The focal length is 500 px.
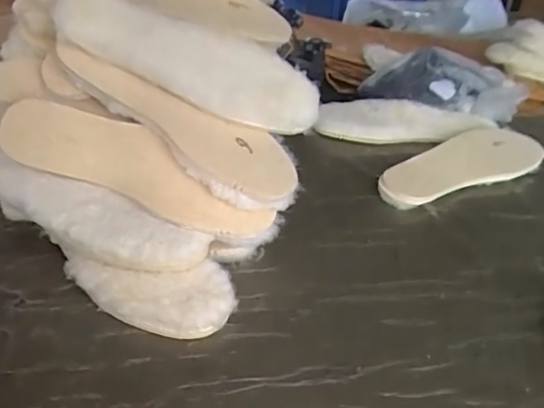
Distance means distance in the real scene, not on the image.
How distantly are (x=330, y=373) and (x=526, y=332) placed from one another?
0.632 feet

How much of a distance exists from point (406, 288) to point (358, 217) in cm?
12.2

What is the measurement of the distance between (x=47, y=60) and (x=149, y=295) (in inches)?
11.10

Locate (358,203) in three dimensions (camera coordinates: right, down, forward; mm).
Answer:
(107, 0, 610)

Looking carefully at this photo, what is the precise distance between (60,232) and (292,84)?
273 mm

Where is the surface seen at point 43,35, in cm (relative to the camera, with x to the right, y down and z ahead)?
(-23.9, -17.6, 53.5)

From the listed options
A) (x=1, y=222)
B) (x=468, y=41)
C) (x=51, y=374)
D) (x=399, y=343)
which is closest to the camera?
(x=51, y=374)

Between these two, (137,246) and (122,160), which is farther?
(122,160)

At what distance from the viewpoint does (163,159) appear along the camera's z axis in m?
0.48

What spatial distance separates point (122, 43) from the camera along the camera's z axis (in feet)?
1.65

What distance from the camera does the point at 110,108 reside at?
50.8 cm

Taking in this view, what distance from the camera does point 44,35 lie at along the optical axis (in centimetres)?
53.3

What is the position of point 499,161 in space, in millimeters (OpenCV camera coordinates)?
(304, -57, 659)

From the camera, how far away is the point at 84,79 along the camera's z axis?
19.54 inches

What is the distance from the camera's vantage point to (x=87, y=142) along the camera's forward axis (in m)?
0.50

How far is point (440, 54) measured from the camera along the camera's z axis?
785mm

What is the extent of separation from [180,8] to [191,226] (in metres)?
0.27

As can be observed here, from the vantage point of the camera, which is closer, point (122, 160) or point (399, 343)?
point (399, 343)

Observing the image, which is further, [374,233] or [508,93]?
[508,93]

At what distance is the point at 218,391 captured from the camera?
38.1 centimetres

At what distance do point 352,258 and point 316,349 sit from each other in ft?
0.46

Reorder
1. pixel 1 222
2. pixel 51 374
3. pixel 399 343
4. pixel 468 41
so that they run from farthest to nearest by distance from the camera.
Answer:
pixel 468 41, pixel 1 222, pixel 399 343, pixel 51 374

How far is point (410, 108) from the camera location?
0.76m
